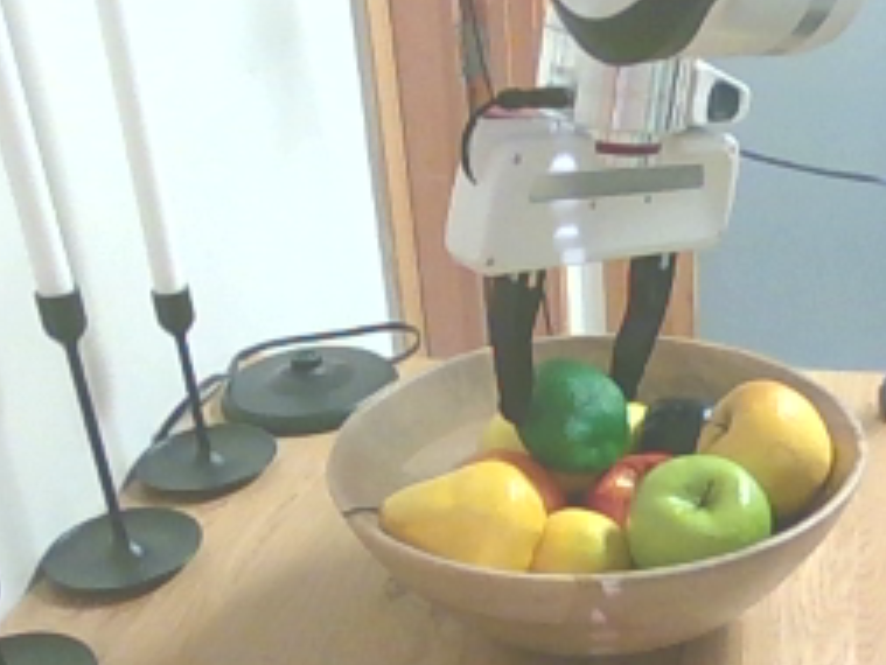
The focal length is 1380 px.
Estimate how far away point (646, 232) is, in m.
0.81
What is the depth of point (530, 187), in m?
0.74
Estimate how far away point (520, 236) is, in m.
0.74
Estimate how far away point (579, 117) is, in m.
0.74
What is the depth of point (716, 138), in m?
0.80
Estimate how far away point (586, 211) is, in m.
0.77
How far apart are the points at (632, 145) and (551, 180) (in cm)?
5.0
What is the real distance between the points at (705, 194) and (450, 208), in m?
0.17
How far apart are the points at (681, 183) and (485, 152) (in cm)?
14.7
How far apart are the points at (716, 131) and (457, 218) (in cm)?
17.1
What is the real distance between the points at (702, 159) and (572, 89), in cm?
11.7
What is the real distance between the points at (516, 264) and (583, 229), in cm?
4.9
